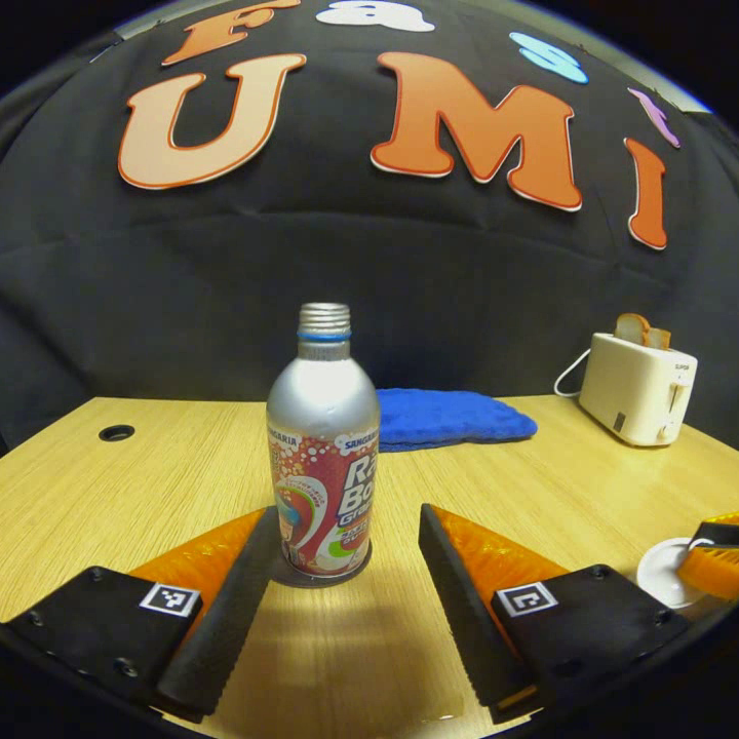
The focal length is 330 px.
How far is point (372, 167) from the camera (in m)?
0.359
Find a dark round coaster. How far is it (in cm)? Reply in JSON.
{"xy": [285, 573], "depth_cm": 18.1}
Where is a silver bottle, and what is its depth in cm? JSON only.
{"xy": [322, 406], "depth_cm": 13.8}
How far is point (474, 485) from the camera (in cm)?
29.5
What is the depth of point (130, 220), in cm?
37.0
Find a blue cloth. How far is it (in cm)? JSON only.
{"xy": [427, 417], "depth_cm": 39.5}
